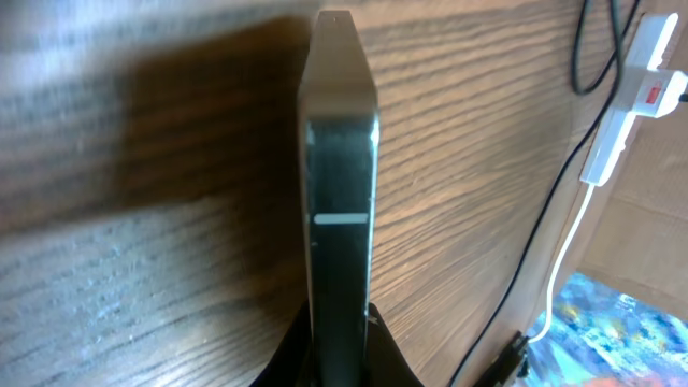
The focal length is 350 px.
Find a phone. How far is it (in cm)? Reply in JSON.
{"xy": [343, 161], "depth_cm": 4.8}
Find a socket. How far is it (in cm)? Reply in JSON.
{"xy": [643, 80], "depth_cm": 39.0}
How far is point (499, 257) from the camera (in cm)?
34.2
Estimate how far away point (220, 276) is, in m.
0.117
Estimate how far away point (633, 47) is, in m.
0.395
